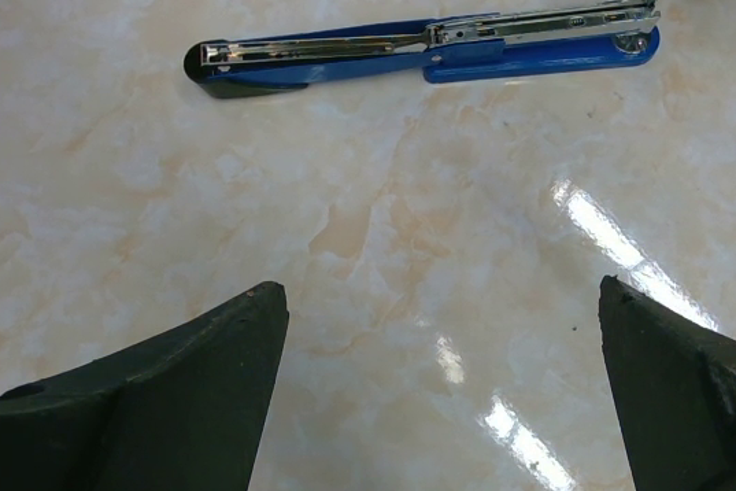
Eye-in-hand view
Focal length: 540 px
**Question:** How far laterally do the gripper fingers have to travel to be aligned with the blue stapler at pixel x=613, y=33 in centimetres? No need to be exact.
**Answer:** 10 right

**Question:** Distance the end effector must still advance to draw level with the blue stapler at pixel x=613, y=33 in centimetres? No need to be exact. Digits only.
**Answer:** 22

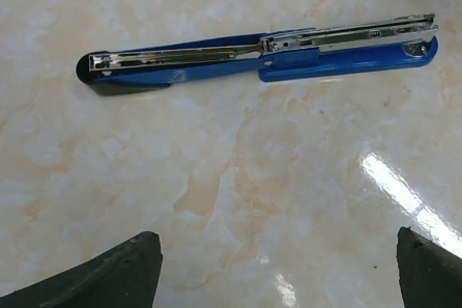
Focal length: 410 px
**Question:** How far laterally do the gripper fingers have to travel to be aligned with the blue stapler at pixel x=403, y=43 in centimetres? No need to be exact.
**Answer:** 10 right

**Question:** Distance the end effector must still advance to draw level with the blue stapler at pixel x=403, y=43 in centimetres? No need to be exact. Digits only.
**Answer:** 22

